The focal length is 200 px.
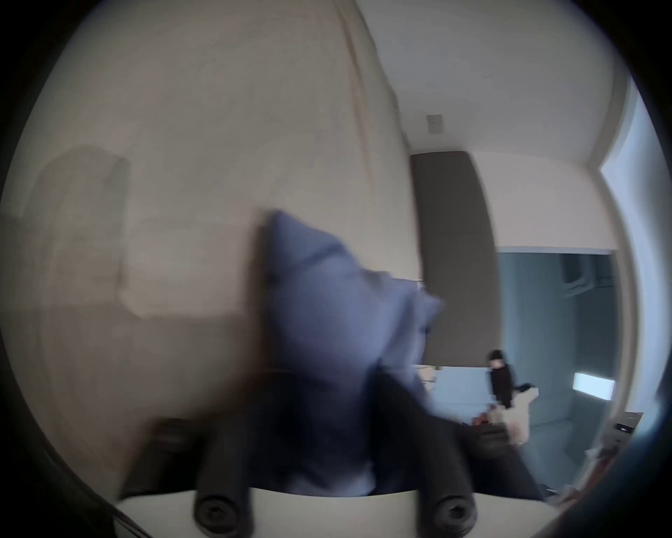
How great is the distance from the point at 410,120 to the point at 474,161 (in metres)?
0.583

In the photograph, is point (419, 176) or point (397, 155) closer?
point (397, 155)

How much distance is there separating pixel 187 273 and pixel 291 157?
7.9 centimetres

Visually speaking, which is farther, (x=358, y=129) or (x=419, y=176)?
(x=419, y=176)

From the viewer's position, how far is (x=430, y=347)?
0.931m

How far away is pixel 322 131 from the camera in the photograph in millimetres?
124

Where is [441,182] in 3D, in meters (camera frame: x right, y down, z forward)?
(0.720, -0.601, 1.155)

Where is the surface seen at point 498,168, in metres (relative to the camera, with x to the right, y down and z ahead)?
(1.228, -0.768, 1.043)

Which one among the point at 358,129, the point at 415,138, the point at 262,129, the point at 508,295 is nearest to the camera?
the point at 262,129

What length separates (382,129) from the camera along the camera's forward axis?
359mm

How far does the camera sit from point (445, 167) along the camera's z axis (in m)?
1.171

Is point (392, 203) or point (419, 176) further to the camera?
point (419, 176)

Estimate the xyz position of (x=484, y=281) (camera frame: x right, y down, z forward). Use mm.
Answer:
(808, 62, 889)

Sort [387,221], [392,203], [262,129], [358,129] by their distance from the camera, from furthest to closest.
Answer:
1. [392,203]
2. [387,221]
3. [358,129]
4. [262,129]

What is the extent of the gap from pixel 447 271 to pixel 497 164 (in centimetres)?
102.2

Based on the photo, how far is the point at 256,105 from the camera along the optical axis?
68 mm

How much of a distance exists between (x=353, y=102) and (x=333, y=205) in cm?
17.1

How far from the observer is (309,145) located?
0.111 meters

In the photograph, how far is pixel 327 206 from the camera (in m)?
0.132

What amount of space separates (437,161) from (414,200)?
41.0cm

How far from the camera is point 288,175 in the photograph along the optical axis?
0.094 metres

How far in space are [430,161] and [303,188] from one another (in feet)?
5.061

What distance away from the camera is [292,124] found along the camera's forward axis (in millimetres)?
94
